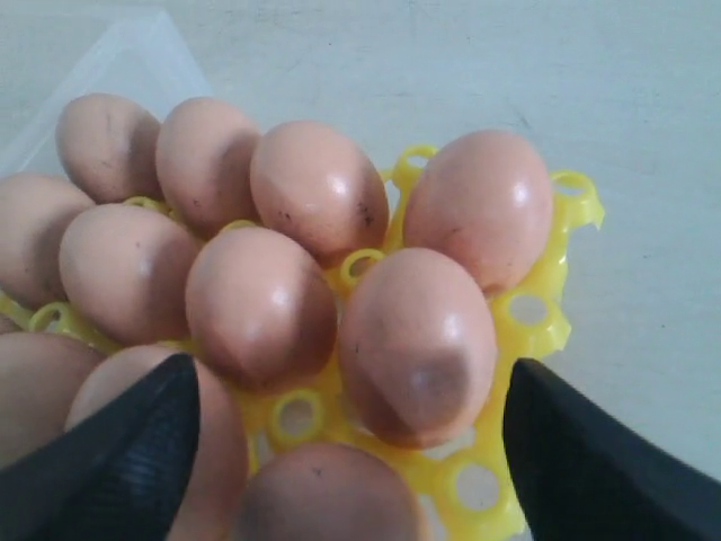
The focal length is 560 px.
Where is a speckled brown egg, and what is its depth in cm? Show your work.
Location: (38, 203)
Edges: (47, 176), (47, 302)
Span in pixels = 302 - 176 = 126 px
True span ~ 4.5 cm
Distance from the camera = focal length * true span / span in pixels = 560 * 4.5 / 126 = 20.0 cm
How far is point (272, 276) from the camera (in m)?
0.157
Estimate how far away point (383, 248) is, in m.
0.198
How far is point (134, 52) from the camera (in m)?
0.268
